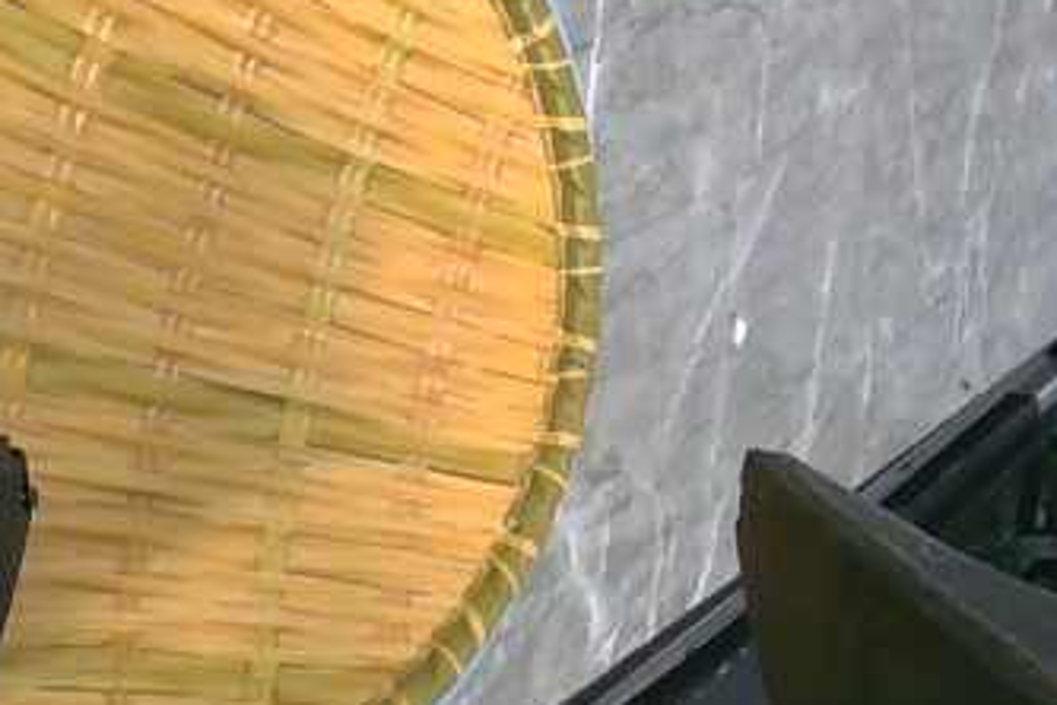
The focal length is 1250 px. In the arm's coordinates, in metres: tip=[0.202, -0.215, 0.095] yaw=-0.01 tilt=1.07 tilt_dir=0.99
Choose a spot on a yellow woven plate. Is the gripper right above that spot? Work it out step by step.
Yellow woven plate: at (84, 87)
Spot straight below the gripper: (106, 420)
Offset right in the picture ≈ -0.006 m
Offset up in the picture ≈ 0.051 m
Picture right, in the arm's axes = (cos(yaw), sin(yaw)) = (cos(-0.01), sin(-0.01)) = (1.000, -0.010)
Picture up, in the arm's axes = (-sin(yaw), cos(yaw)) = (0.010, 1.000)
Move = offset right × picture right + offset up × picture up = -0.006 × (1.000, -0.010) + 0.051 × (0.010, 1.000) = (-0.005, 0.051) m
Goal = tip + move = (0.202, -0.215) + (-0.005, 0.051) = (0.197, -0.164) m
Distance to move = √((-0.005)² + 0.051²) = 0.051 m
Lined up (within 0.02 m)? 0.051 ≥ 0.02, so no
